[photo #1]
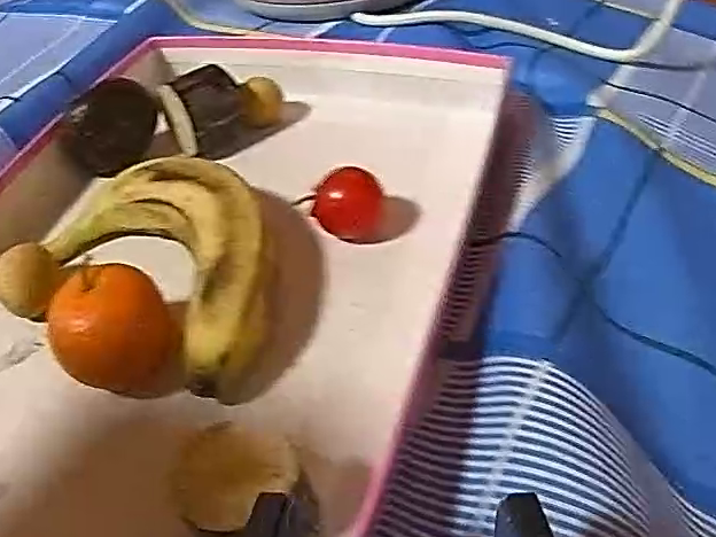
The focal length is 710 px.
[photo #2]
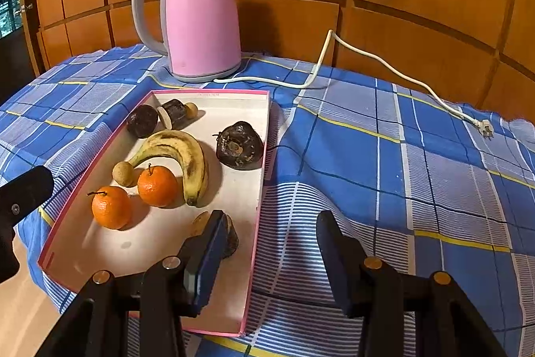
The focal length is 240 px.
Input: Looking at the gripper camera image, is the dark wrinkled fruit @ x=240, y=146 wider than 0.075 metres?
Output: Nope
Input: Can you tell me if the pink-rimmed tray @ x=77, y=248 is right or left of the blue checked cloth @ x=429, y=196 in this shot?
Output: Left
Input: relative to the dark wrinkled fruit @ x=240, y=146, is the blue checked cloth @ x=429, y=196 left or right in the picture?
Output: Right
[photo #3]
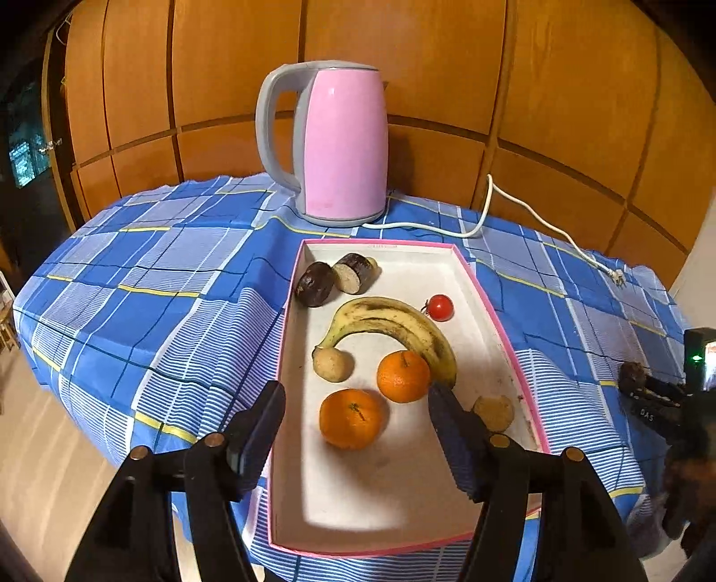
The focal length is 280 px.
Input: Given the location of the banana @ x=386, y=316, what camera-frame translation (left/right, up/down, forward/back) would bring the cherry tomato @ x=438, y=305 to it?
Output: Left: 0.053 metres, then down: 0.009 metres, then back: 0.020 metres
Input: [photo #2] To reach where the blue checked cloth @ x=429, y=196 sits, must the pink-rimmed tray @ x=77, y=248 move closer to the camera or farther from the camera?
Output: Farther
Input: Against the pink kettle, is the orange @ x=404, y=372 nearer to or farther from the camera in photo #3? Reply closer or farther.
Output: Closer
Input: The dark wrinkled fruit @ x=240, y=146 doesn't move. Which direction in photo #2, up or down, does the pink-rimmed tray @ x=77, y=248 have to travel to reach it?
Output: Up
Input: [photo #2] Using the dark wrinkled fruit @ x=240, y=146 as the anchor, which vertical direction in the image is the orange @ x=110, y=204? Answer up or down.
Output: Down
